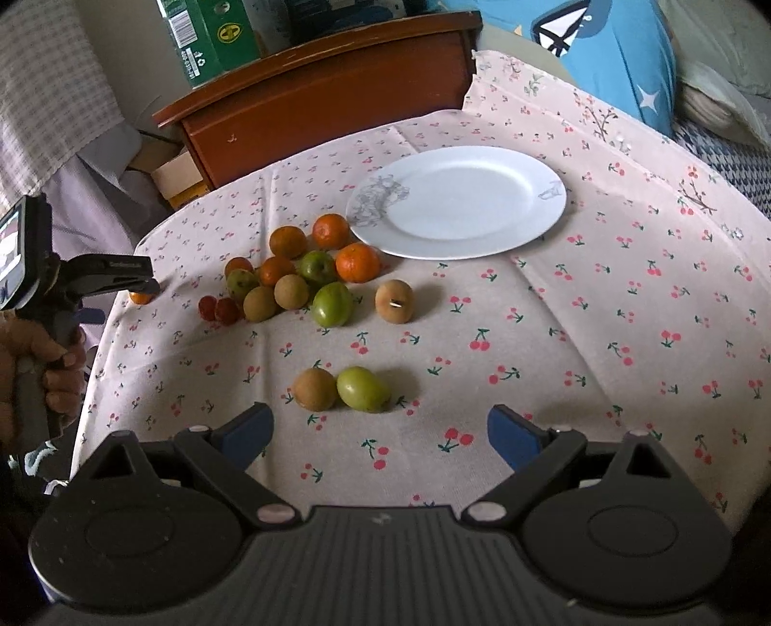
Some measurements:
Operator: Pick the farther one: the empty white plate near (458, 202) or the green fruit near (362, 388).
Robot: In terms of distance to the camera, between the empty white plate near (458, 202) and the green fruit near (362, 388) the larger belongs to the empty white plate.
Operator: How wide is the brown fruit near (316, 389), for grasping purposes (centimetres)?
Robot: The estimated width of the brown fruit near (316, 389) is 2.7 cm.
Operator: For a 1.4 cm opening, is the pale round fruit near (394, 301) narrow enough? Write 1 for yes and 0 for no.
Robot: 0
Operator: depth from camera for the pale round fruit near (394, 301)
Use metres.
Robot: From the lens, the pale round fruit near (394, 301) is about 0.229 m away.
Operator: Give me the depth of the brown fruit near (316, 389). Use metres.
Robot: The brown fruit near (316, 389) appears at a camera distance of 0.200 m.
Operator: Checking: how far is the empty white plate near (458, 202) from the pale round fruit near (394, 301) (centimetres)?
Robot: The empty white plate near (458, 202) and the pale round fruit near (394, 301) are 14.7 cm apart.
